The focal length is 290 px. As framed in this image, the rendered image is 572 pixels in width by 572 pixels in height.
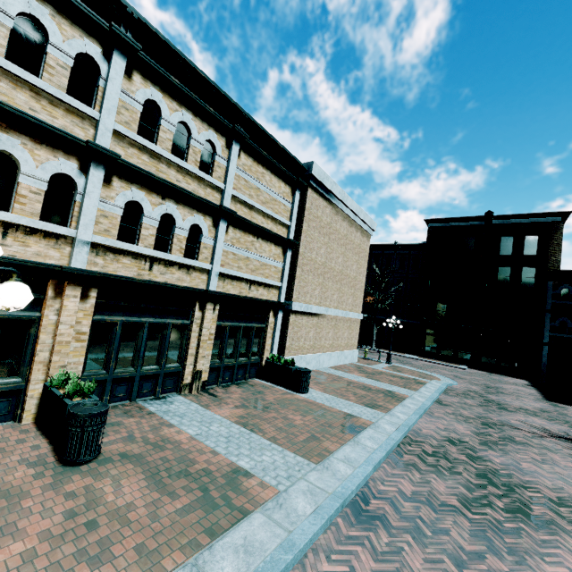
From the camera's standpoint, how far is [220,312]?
1035cm

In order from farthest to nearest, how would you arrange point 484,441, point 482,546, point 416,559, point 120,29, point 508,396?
point 508,396, point 484,441, point 120,29, point 482,546, point 416,559

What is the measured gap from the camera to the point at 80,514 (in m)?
3.95

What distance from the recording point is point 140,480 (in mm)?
4812

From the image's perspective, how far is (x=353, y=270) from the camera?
19516mm

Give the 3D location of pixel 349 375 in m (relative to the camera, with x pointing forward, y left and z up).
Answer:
(15.55, -3.48, -4.89)

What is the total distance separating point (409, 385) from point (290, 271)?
8.92 meters

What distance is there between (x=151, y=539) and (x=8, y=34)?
29.5 ft

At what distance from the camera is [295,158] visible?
40.8 ft

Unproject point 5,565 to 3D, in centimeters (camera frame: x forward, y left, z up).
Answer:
(314, 308, -307)

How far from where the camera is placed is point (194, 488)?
189 inches

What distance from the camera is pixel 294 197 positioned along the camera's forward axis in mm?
13125

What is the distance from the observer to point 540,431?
36.3ft

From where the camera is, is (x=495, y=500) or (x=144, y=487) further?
(x=495, y=500)

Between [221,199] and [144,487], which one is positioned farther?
[221,199]

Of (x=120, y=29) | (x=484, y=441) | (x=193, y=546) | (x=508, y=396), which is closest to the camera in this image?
(x=193, y=546)

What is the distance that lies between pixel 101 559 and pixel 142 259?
620cm

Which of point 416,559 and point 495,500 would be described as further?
point 495,500

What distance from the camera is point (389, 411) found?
1034 centimetres

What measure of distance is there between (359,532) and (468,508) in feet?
8.54

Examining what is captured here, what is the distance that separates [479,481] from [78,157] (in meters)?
11.8

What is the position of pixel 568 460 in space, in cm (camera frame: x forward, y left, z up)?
(858, -848, -524)

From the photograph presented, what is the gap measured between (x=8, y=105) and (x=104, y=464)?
22.5 ft
